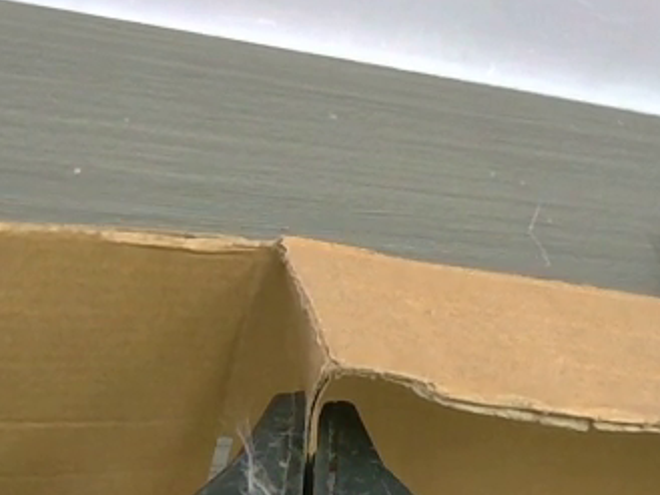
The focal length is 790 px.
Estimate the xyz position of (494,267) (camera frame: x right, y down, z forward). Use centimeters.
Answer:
(9.4, 1.2, 45.4)

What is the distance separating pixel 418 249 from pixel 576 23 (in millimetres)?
268

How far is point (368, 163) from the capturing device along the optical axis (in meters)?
0.491

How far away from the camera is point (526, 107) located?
59.3cm

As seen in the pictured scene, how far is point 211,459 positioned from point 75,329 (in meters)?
0.053

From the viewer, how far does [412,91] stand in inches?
22.29

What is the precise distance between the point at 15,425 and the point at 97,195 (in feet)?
0.766

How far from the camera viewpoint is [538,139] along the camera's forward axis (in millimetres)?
568

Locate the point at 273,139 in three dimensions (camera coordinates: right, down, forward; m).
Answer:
(-0.034, -0.064, 0.483)

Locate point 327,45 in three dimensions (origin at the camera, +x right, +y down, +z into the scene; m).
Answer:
(-0.002, -0.145, 0.585)

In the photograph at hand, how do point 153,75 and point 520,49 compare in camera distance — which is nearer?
point 153,75

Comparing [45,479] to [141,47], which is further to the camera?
[141,47]

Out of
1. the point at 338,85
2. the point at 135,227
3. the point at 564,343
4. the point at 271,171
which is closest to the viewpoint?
the point at 564,343

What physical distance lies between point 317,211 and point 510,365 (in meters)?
0.309

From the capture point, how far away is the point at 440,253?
45.0 cm

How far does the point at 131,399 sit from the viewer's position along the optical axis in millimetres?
193

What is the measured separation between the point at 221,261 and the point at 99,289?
0.028 meters

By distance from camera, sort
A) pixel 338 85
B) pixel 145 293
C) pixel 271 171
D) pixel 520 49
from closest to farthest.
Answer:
pixel 145 293 → pixel 271 171 → pixel 338 85 → pixel 520 49

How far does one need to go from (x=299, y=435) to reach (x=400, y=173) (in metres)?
0.383

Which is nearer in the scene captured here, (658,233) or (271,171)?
(271,171)

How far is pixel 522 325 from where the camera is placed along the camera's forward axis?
16.1cm

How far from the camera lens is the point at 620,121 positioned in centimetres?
62.0

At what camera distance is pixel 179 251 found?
0.579 ft
